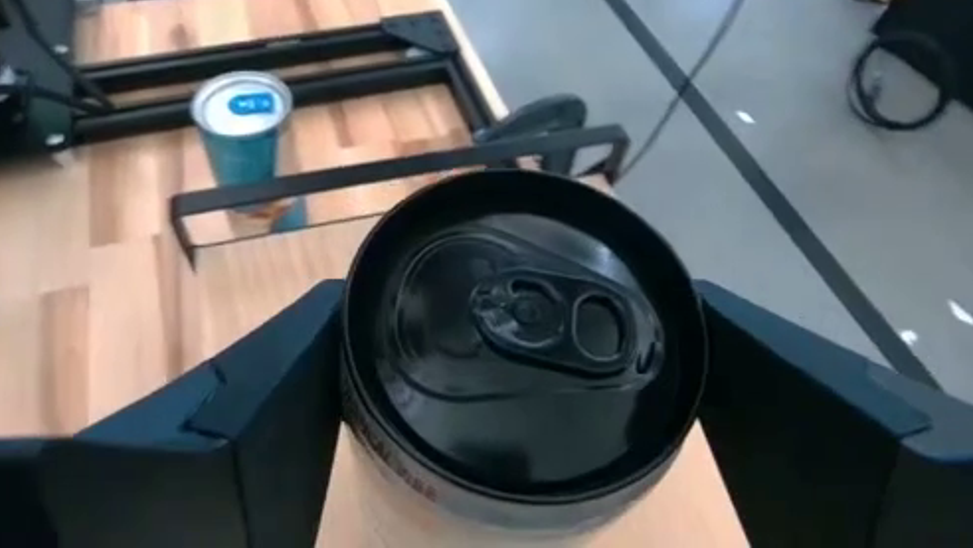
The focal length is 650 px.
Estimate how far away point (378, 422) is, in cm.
8.9
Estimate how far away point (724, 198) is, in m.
1.649
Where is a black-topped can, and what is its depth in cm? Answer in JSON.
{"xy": [523, 366], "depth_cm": 9.6}
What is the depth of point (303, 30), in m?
0.608
